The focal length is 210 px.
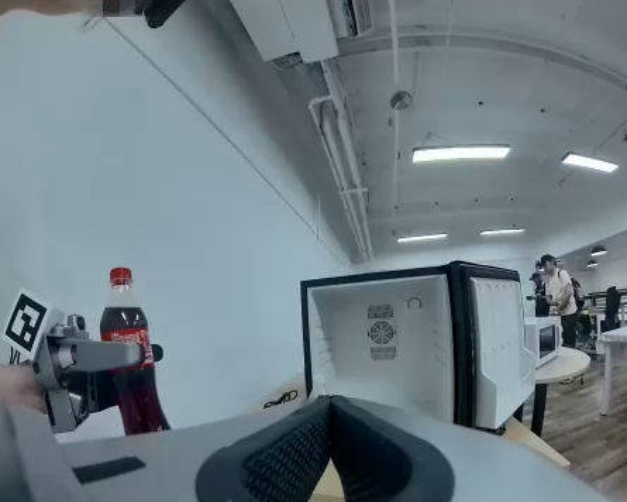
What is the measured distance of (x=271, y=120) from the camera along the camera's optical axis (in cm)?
177.8

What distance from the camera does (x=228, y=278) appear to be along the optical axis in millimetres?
1059

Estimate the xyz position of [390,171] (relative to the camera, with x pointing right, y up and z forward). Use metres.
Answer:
(1.370, 1.474, 3.695)

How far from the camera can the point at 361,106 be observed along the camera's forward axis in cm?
252.7

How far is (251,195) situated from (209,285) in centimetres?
70.0

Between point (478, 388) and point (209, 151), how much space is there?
55.36 inches

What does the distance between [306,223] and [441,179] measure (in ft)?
10.247

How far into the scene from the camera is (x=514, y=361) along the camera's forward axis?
17.63 inches

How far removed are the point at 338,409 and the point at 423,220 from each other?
5.853 m

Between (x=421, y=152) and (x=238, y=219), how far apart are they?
2120 mm

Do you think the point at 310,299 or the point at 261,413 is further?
the point at 310,299

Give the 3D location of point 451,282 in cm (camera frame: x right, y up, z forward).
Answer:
(33.4, -6.7, 45.2)

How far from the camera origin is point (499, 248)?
432.4 centimetres

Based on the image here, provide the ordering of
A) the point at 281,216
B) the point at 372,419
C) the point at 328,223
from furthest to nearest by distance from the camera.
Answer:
the point at 328,223 > the point at 281,216 > the point at 372,419

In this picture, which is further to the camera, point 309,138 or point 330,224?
point 330,224

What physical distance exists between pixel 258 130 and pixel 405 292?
5.091ft

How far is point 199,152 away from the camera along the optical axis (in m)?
0.959

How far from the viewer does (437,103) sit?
2.256 metres

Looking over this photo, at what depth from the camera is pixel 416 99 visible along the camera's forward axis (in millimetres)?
2265

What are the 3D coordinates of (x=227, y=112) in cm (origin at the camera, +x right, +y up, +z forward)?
(-52.0, 85.4, 118.7)

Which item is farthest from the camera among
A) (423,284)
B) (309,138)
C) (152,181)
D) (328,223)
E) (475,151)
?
(328,223)

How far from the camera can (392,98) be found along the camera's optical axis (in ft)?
5.427

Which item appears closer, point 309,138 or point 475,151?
point 475,151
